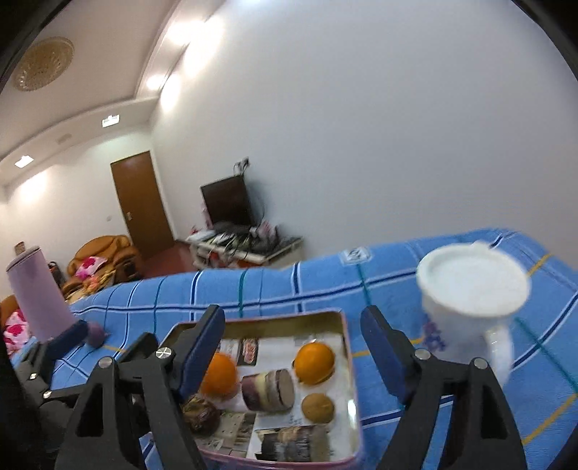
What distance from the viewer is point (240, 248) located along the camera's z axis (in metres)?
1.624

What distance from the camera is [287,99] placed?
3.968 ft

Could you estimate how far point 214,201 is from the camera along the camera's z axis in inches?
81.08

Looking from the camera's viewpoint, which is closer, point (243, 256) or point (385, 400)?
point (385, 400)

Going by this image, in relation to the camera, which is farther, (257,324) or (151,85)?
(151,85)

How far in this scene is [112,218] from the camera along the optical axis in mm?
3241

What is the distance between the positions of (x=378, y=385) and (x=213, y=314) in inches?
6.35

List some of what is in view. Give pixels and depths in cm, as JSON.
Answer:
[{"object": "small tan fruit", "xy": [318, 407], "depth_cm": 13.6}, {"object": "white mug", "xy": [470, 300], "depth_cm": 10.7}, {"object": "orange", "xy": [313, 362], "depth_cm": 17.7}]

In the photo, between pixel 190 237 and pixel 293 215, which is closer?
pixel 293 215

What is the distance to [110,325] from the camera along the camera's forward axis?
11.92 inches

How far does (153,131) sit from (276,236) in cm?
378.1

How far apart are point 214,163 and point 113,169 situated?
2.919 meters

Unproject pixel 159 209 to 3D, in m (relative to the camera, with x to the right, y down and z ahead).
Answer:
(-2.685, -0.804, 3.915)

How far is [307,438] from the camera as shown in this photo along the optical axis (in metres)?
0.100

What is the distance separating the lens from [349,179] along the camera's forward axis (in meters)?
1.185

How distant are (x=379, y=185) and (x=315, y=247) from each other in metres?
0.671

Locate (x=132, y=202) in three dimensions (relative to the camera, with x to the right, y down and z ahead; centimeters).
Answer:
(-310.3, -91.6, 348.8)

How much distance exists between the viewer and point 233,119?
64.06 inches
